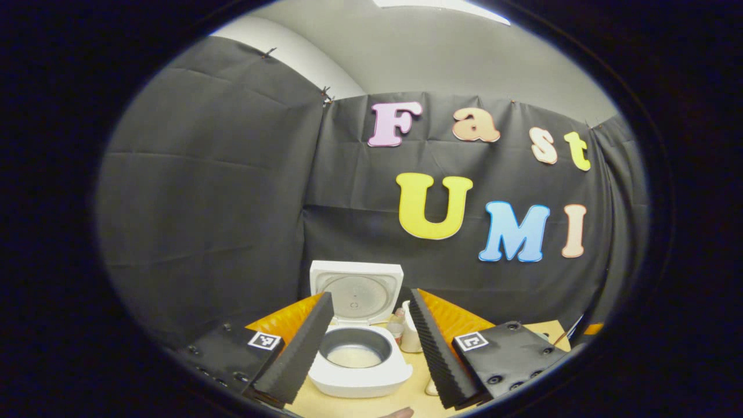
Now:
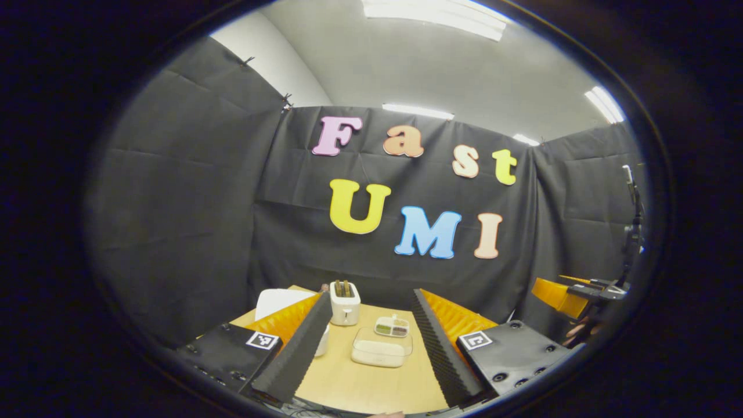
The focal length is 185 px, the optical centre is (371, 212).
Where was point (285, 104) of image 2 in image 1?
[325, 98]
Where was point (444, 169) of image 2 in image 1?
[525, 155]
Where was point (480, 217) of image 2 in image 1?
[567, 209]
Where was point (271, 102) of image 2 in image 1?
[309, 95]
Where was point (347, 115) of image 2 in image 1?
[402, 101]
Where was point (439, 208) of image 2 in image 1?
[527, 201]
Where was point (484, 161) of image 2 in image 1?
[559, 145]
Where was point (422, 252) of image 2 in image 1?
[510, 256]
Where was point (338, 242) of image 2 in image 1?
[409, 252]
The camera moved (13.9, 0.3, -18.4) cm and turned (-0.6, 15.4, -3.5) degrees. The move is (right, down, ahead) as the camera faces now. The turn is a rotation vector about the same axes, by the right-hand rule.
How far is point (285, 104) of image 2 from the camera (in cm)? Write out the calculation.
In image 1: (325, 98)
Lens distortion: too large to triangulate
Depth ≈ 113.8 cm
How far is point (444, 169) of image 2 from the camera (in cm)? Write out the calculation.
In image 1: (525, 155)
Lens distortion: too large to triangulate
Depth ≈ 98.1 cm
